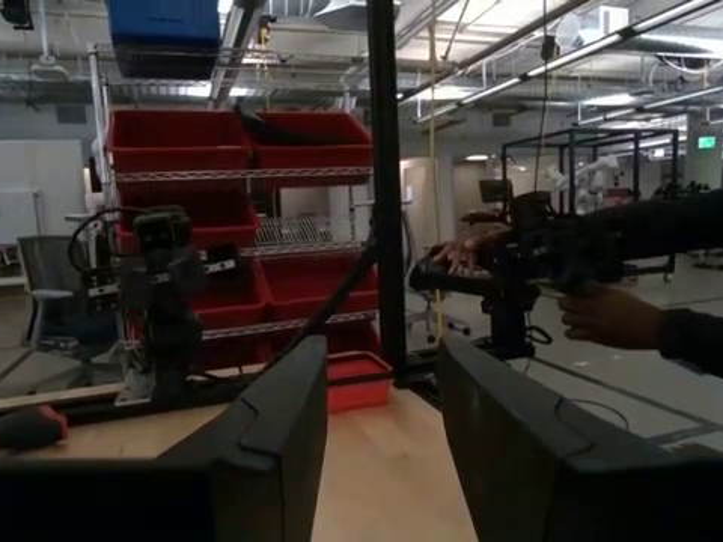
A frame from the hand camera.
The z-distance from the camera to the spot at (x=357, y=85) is 4.86 m.
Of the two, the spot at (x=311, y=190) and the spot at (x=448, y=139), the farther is the spot at (x=448, y=139).
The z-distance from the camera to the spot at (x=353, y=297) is 2.25 m.
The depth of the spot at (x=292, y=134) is 2.05 m.
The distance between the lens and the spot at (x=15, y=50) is 3.98 m.
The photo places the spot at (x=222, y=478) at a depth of 0.04 m.
